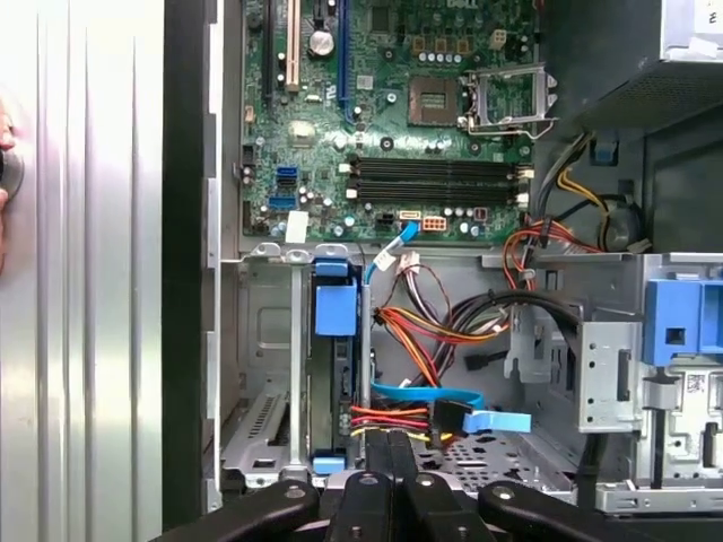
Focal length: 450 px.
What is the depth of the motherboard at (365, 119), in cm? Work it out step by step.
Real size ≈ 24.6 cm
Endpoints: (241, 117), (541, 122)
Apparent size = √((541 - 241)² + (122 - 117)²) = 300 px
Depth = focal length × real size / apparent size = 450 × 24.6 / 300 = 36.9 cm
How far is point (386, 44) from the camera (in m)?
0.377
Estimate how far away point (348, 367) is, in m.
0.247
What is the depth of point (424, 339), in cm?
36.6
